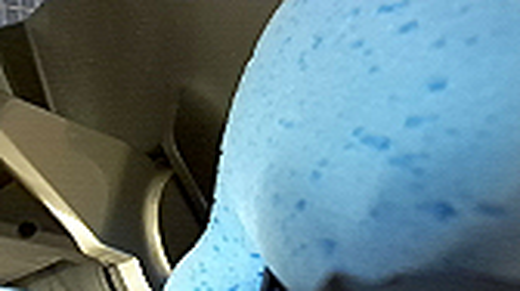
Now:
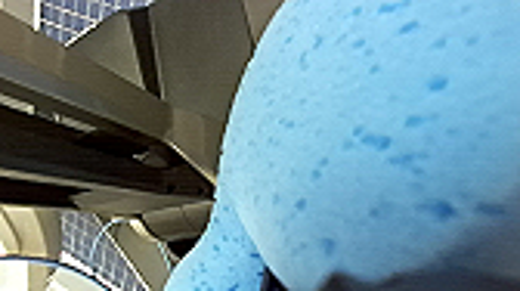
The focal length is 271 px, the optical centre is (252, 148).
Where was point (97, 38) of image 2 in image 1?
out of view
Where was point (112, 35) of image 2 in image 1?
out of view
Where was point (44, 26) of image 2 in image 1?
out of view
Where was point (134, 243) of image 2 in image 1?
out of view
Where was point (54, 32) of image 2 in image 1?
out of view
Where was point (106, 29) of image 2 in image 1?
out of view
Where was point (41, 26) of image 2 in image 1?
out of view
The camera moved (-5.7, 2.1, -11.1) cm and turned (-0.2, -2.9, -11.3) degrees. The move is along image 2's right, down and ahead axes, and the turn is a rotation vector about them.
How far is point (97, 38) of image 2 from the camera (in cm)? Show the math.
Match in image 1: out of view, so can't triangulate
Depth: about 45.8 cm
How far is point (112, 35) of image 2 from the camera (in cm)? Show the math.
Match in image 1: out of view, so can't triangulate
Depth: about 44.6 cm
